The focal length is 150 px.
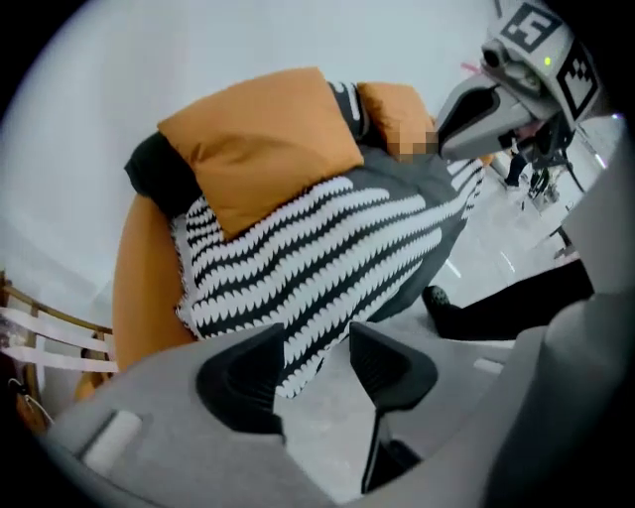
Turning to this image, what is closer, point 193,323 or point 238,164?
point 193,323

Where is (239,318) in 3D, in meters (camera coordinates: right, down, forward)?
(-0.159, 0.135, 0.268)

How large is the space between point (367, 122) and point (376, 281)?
775 millimetres

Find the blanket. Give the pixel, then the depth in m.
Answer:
(327, 247), 0.336 m

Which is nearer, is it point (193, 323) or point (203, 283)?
point (193, 323)

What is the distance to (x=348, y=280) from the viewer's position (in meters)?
0.306

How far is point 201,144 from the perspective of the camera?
9.71 inches

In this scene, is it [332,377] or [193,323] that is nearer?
[193,323]

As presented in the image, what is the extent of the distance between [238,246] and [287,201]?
0.179 metres

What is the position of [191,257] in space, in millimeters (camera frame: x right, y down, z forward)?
(-350, 15, 344)

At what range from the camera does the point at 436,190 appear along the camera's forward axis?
0.473m

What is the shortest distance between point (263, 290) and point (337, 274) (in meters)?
0.160

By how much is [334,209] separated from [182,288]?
441 mm

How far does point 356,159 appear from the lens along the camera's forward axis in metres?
0.490

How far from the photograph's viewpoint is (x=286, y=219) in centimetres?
37.9

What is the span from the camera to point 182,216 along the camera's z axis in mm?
389

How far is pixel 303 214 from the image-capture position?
0.384 meters

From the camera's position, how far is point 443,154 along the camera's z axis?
619 mm
